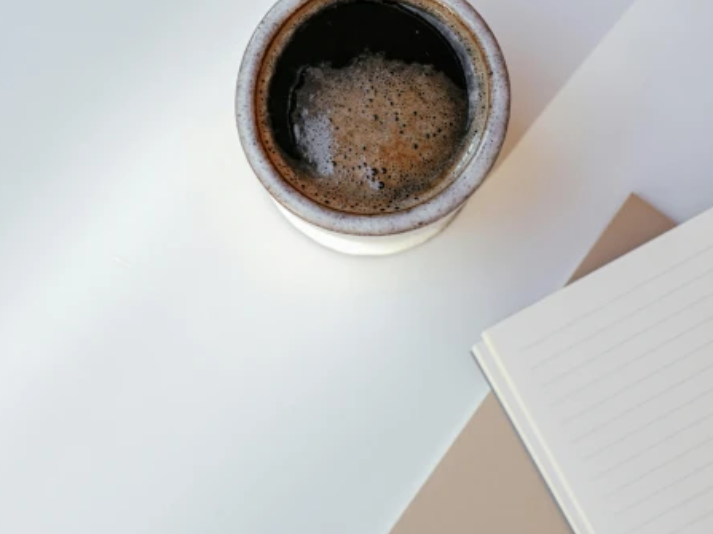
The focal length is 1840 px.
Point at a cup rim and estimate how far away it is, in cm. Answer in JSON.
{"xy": [439, 198], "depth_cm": 54.2}
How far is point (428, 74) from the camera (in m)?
0.58
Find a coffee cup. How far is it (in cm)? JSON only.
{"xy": [370, 107], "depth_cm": 57.6}
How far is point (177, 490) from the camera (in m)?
0.61
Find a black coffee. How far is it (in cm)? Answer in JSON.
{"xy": [369, 106], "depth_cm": 57.7}
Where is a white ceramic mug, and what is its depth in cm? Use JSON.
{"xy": [476, 88], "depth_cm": 56.9}
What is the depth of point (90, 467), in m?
0.61
